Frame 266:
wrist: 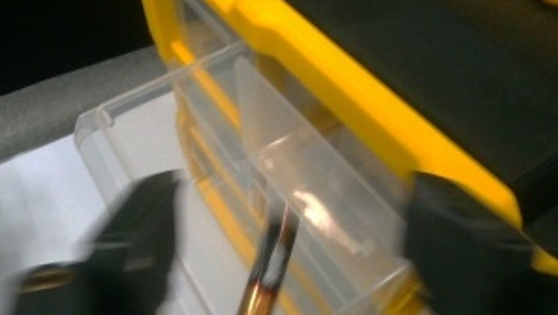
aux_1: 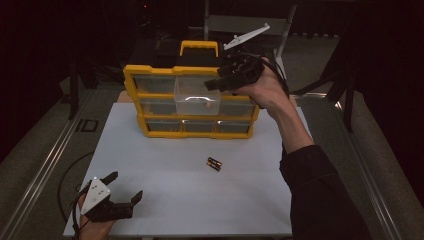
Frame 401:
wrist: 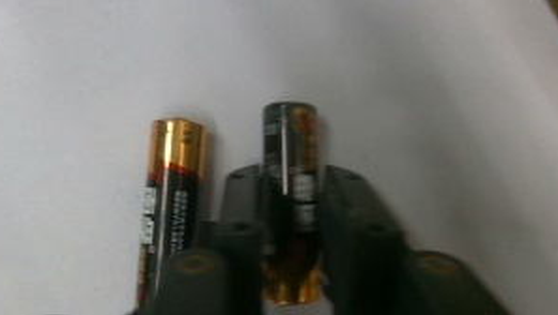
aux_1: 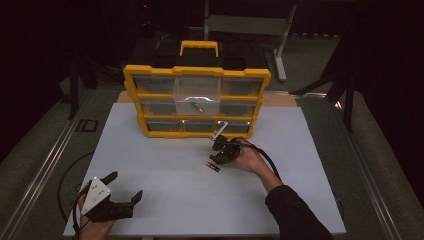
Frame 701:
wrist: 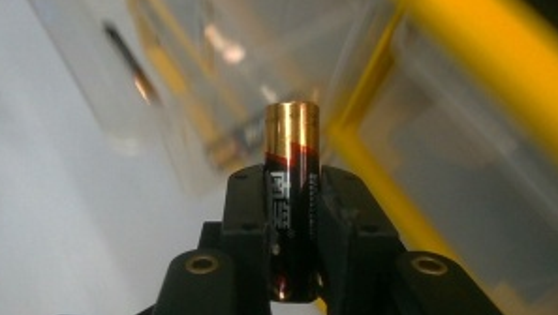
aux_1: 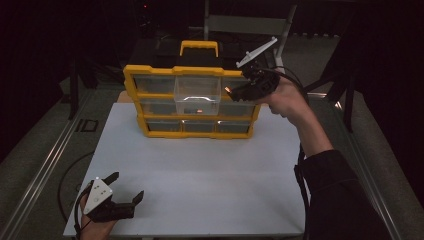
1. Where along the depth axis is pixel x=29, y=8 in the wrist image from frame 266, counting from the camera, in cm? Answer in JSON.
{"value_cm": 113.8}
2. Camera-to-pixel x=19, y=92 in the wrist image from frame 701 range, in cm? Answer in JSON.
{"value_cm": 41.9}
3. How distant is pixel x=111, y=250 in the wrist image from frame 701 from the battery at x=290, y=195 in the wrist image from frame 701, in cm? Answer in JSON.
{"value_cm": 32.6}
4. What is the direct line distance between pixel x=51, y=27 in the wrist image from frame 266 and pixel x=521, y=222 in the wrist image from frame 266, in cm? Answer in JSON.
{"value_cm": 139.3}
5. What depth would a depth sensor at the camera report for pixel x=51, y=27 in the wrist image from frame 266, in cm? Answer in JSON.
{"value_cm": 121.0}
